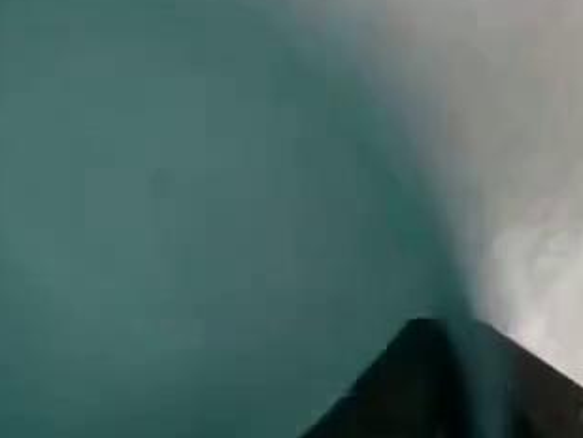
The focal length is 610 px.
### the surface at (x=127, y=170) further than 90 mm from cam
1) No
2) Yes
2) Yes

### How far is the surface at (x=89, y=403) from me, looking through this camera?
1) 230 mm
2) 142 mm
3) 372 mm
2) 142 mm

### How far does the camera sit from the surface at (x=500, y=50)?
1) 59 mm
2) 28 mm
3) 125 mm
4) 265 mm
3) 125 mm

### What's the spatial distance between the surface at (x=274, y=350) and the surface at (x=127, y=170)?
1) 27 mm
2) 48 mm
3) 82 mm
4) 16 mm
2) 48 mm

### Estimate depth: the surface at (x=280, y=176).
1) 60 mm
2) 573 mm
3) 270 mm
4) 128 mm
4) 128 mm

